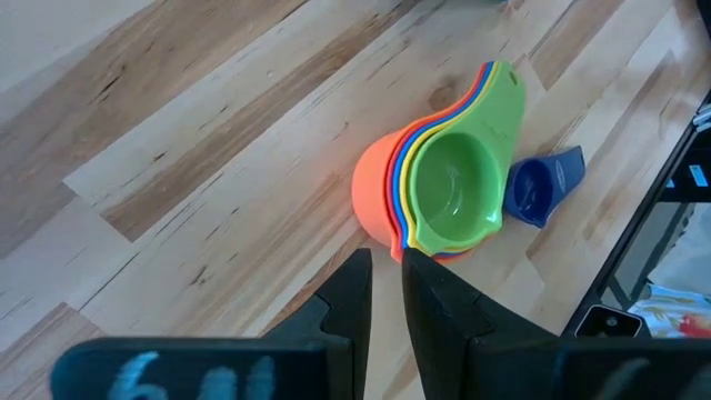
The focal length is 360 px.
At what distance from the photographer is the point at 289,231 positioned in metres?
0.23

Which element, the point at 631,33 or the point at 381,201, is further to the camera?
the point at 631,33

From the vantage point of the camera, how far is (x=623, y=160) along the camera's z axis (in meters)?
0.38

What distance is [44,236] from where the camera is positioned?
173 mm

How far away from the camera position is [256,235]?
217 mm

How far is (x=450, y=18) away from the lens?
0.28 m

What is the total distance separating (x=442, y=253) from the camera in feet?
0.66

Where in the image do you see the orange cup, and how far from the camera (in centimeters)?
(373,197), 20.5 centimeters

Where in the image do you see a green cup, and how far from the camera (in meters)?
[458,182], 0.219 meters

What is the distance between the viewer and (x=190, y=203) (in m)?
0.20

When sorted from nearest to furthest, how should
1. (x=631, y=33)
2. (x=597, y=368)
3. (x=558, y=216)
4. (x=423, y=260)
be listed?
(x=597, y=368) < (x=423, y=260) < (x=558, y=216) < (x=631, y=33)

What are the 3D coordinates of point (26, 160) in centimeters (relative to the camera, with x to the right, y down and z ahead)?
(-15.8, -2.0, 17.0)

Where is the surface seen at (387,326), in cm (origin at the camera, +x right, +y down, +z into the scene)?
(2.1, 8.8, 25.8)

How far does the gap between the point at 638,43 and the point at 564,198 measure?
211 mm

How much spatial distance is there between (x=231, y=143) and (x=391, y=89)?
118 mm

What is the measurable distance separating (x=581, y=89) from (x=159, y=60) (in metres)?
0.37

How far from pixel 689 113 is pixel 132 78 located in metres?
0.59

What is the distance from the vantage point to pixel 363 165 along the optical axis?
0.766ft

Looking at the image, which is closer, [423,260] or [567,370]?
[567,370]
